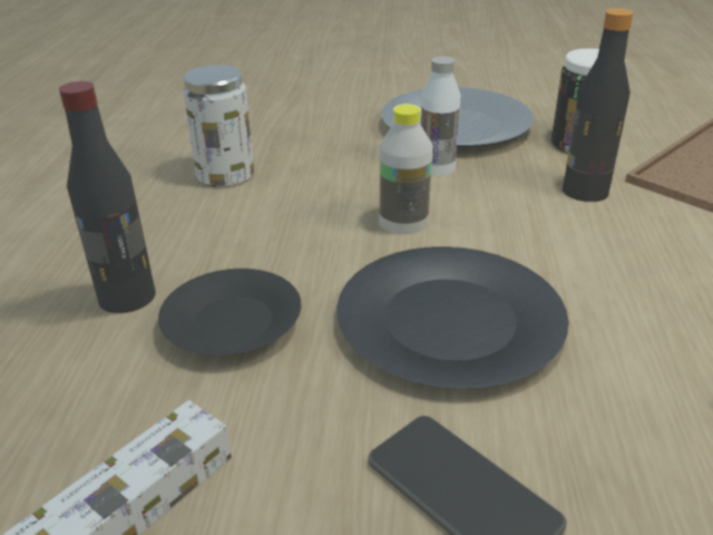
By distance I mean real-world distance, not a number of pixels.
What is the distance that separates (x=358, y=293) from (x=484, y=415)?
194mm

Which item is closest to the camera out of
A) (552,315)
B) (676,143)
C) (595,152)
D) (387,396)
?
(387,396)

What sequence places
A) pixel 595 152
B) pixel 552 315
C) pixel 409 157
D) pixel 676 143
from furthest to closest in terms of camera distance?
pixel 676 143 → pixel 595 152 → pixel 409 157 → pixel 552 315

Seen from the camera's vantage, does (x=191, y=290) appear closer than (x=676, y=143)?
Yes

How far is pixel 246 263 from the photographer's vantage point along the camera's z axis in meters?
0.81

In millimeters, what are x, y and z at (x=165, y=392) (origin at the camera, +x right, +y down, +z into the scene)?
(-172, 113, 635)

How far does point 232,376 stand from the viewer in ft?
2.14

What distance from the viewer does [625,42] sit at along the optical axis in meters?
0.81

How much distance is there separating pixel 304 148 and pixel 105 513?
677 mm

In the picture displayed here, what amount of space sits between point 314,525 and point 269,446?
8.6 cm

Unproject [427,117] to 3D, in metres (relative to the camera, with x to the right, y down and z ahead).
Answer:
(0.094, -0.200, 0.942)

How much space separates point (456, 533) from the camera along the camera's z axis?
0.50 meters

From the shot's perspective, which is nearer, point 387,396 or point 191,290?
point 387,396

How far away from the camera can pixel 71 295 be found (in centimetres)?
75.8

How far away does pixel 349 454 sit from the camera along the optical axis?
0.57 m

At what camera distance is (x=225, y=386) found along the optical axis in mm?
641

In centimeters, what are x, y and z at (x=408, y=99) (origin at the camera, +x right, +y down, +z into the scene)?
(8.6, -27.7, 116.9)

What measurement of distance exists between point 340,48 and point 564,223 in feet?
2.53

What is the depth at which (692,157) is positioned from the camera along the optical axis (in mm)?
1009

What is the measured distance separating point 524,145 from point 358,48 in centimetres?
54.4

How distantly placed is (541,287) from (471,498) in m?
0.28

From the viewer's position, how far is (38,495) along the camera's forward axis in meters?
0.54
